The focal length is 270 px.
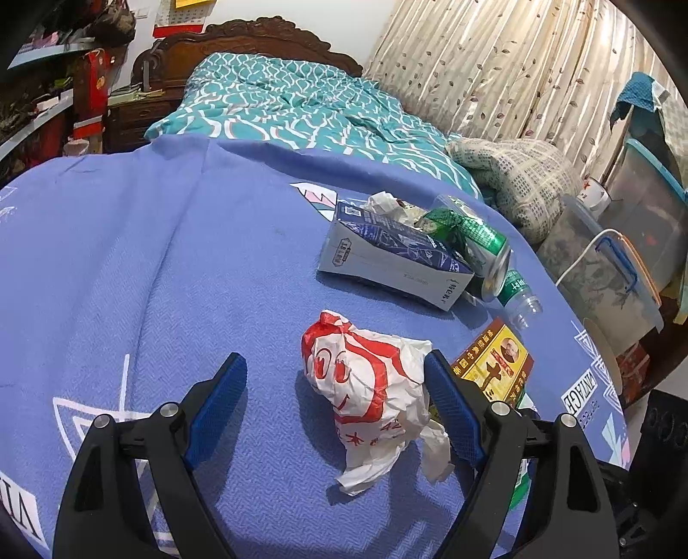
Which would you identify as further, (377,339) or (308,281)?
(308,281)

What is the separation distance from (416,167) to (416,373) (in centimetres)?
58.6

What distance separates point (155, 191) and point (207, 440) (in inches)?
10.59

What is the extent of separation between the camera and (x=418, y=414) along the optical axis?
9.6 cm

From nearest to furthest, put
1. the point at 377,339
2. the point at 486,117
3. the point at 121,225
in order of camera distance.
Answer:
the point at 377,339, the point at 121,225, the point at 486,117

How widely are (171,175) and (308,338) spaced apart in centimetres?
28.1

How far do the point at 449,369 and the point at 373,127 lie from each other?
1.06 m

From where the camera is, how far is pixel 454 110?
123.9cm

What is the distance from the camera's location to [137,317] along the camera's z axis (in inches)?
5.00

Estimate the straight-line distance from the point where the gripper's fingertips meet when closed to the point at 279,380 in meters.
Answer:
0.04

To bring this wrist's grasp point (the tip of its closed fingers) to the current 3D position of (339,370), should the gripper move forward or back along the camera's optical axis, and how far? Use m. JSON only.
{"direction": "back", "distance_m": 0.030}

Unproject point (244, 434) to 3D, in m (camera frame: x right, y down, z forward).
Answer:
(-0.046, 0.071, 0.112)

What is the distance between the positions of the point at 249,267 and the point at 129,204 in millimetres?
159

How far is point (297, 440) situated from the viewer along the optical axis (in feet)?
0.39

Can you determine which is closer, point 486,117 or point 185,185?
point 185,185

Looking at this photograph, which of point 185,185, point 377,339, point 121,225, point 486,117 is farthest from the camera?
point 486,117

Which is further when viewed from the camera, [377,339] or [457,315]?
[457,315]

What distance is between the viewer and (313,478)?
4.17 inches

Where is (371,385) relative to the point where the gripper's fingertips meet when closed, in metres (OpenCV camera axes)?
(0.013, 0.001, -0.037)

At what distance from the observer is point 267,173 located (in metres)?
0.31

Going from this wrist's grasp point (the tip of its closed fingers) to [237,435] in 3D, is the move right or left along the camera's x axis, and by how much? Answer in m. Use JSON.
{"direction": "left", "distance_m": 0.049}

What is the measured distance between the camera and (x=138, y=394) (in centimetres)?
10.0

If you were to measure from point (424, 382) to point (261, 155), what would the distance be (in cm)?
36.1

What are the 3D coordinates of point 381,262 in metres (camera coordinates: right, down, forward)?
(0.032, -0.020, 0.193)

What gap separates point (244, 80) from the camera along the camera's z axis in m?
1.07

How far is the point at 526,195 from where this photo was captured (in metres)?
0.55

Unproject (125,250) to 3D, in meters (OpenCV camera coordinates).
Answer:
(-0.165, -0.031, 0.155)
